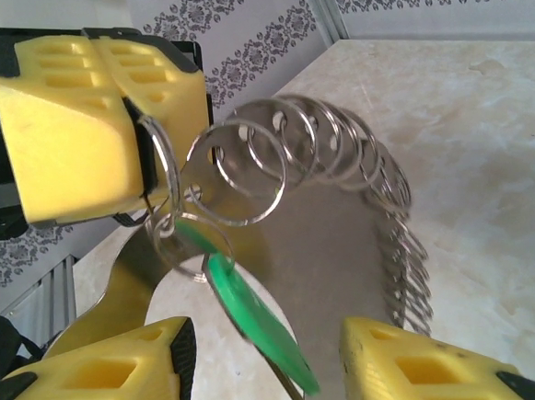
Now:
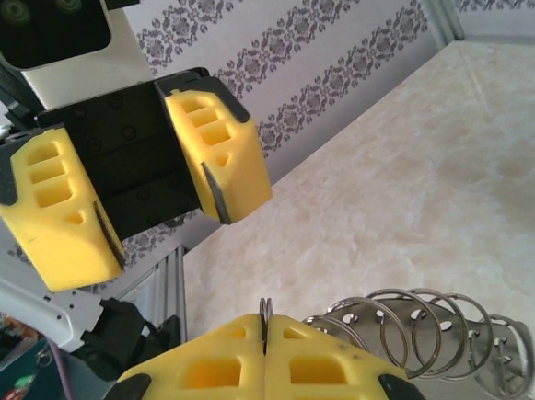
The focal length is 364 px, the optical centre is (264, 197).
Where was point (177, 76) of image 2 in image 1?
moved
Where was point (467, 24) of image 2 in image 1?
[349, 25]
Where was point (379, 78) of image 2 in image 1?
[275, 72]
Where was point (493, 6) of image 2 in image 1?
[370, 8]
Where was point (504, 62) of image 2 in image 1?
[383, 53]
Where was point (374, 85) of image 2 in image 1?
[271, 79]
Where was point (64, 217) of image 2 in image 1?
moved
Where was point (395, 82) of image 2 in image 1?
[290, 77]
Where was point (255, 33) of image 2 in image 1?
[147, 17]
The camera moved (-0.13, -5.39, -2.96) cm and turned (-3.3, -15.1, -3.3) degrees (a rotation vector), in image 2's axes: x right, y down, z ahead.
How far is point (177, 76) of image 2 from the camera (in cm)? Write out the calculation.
Same point in image 1: it moved, so can't triangulate
Depth ≈ 16.4 cm
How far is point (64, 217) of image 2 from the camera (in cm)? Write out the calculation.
Same point in image 1: it moved, so can't triangulate
Depth ≈ 10.5 cm
